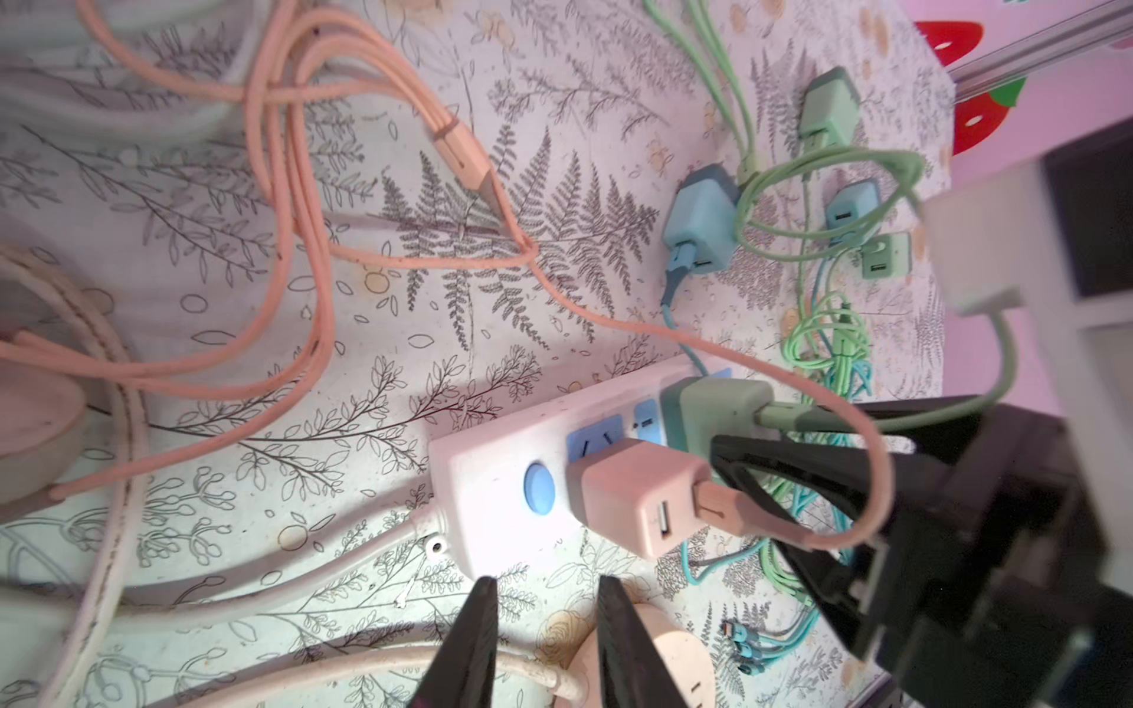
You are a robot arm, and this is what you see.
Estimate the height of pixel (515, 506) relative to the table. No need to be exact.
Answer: 1 inch
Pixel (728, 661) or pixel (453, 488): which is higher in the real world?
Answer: Pixel (453, 488)
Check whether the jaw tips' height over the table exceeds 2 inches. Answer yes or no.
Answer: Yes
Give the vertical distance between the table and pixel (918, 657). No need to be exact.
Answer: 5 inches
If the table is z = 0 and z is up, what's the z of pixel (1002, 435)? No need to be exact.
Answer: 6 inches
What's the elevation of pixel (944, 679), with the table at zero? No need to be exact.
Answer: 6 inches
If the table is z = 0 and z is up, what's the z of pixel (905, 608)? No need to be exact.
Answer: 5 inches
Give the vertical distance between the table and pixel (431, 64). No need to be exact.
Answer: 0 inches
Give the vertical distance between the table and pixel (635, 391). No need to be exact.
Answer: 1 inch
